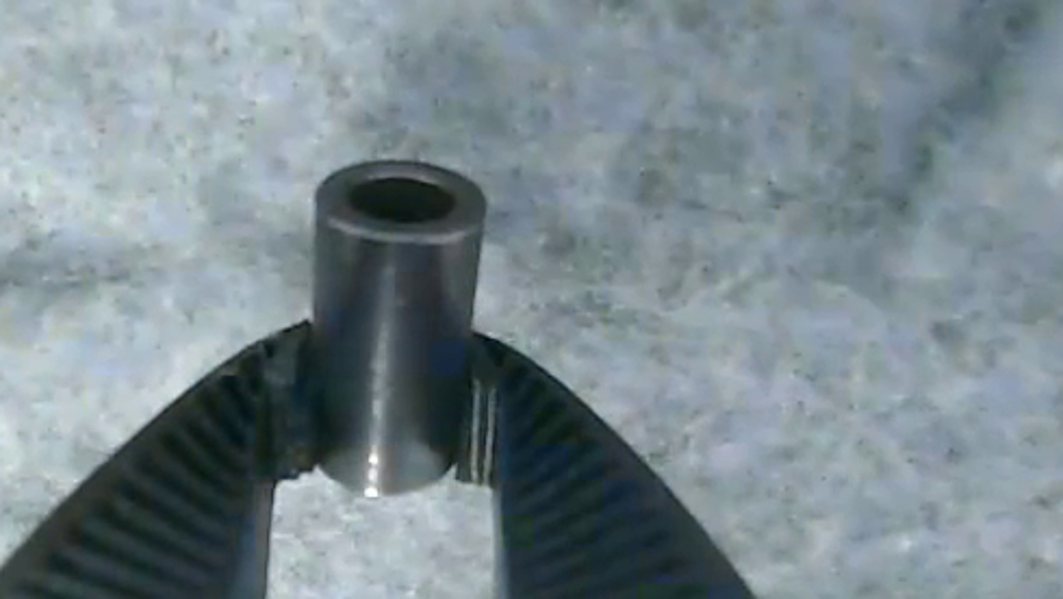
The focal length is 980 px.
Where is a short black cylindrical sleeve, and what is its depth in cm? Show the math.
Position in the image: (398, 309)
Edges: (386, 494), (402, 160)
Size in pixels = √((402 − 386)² + (494 − 160)²) = 334 px
Real size ≈ 4.0 cm
Depth = focal length × real size ÷ size in pixels = 980 × 4.0 ÷ 334 = 11.7 cm
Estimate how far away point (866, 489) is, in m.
0.149
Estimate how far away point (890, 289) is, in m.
0.139
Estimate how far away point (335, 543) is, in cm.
15.7
